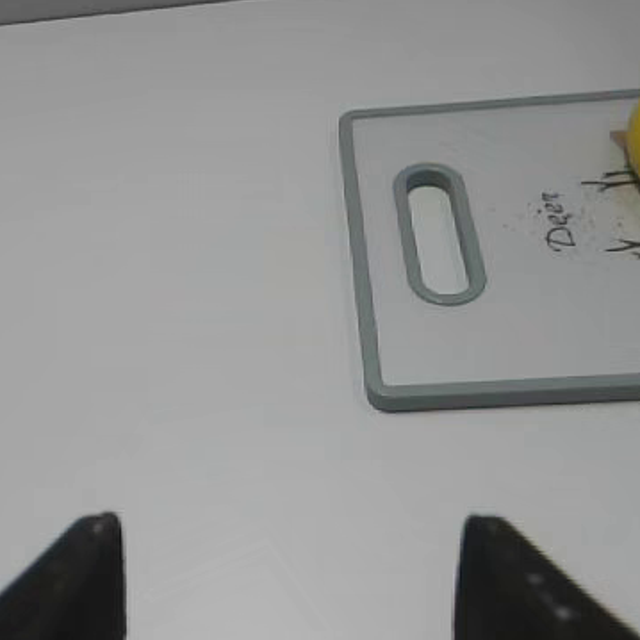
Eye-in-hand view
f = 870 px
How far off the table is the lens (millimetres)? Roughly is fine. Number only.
343
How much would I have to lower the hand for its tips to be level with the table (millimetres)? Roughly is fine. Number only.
230
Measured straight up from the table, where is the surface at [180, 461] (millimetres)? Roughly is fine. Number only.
0
